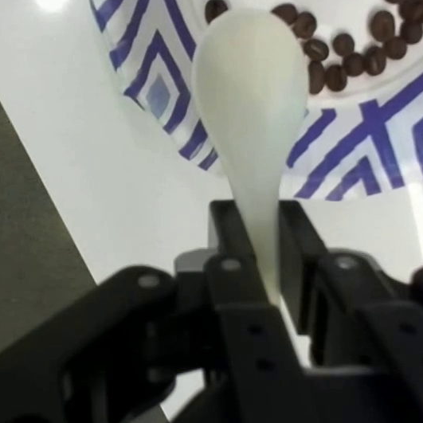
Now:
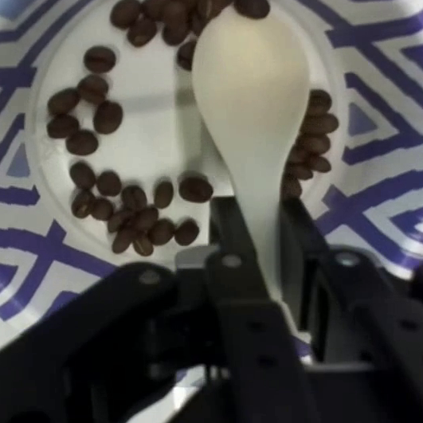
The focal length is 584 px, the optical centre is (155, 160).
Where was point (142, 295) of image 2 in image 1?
on the gripper
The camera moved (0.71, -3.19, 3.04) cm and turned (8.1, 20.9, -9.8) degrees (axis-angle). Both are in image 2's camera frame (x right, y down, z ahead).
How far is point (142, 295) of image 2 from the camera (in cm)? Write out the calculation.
In image 1: it moves with the camera, so can't triangulate
Depth by eye ~ 11.2 cm
